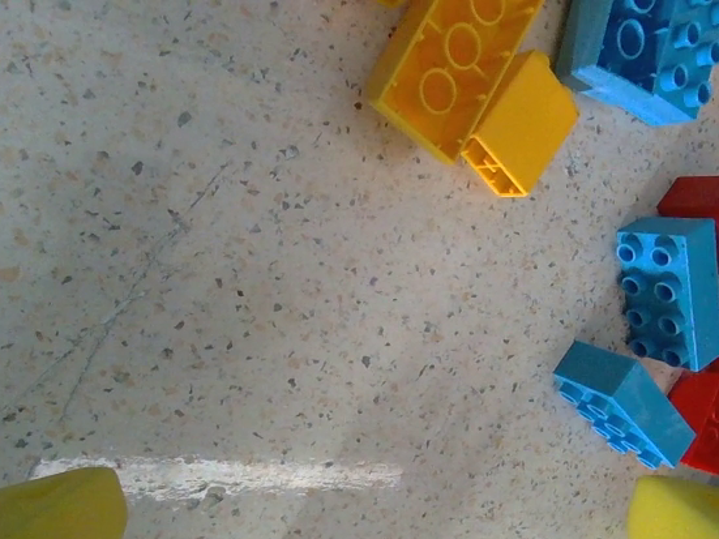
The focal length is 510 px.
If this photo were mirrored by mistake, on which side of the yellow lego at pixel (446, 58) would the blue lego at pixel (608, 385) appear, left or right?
Left
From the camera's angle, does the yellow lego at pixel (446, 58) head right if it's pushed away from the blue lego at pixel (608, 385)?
No
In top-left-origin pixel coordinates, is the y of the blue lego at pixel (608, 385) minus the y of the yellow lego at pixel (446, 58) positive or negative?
Positive
